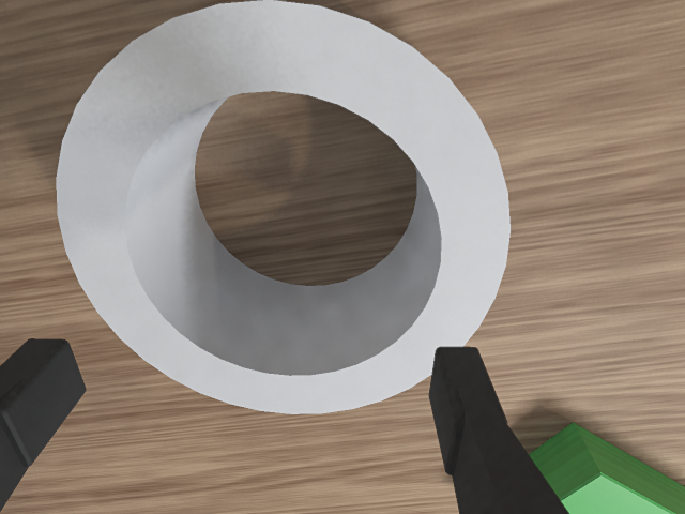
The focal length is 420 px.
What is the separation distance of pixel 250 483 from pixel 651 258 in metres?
0.210

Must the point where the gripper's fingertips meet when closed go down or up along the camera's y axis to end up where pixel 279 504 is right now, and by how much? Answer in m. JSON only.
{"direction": "down", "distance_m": 0.109}

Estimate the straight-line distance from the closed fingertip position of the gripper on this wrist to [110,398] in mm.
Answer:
138

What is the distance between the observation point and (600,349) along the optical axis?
0.172 metres

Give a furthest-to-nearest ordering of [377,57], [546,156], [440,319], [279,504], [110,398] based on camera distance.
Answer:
1. [279,504]
2. [110,398]
3. [546,156]
4. [440,319]
5. [377,57]

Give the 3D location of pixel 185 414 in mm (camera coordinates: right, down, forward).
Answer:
(-74, 74, 199)

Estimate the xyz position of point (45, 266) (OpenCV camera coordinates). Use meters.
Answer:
(-0.114, 0.004, 0.163)

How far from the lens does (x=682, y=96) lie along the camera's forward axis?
0.126 meters

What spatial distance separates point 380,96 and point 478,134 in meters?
0.022

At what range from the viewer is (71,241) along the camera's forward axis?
0.102 metres

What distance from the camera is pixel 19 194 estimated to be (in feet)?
0.489

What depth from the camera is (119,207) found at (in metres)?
0.098

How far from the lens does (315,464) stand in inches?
8.37

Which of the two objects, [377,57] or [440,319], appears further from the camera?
[440,319]

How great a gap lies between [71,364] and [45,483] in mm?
194

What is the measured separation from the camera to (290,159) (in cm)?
14.0

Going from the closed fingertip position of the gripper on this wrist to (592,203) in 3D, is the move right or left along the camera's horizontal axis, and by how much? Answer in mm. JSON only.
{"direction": "right", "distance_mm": 105}

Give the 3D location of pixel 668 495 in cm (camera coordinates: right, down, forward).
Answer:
(14.7, 10.7, 19.0)

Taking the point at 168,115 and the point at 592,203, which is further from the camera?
the point at 592,203

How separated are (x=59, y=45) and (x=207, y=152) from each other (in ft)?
0.166

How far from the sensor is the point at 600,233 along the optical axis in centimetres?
14.8

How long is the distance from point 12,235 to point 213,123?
9.1 centimetres

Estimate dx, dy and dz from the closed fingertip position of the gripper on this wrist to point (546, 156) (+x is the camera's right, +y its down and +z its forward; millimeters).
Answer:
(86, -58, 39)

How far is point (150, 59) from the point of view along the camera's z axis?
8.3 centimetres

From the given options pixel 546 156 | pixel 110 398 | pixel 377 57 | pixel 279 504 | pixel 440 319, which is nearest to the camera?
pixel 377 57

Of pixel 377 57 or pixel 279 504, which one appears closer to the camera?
pixel 377 57

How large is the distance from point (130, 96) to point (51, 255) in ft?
0.345
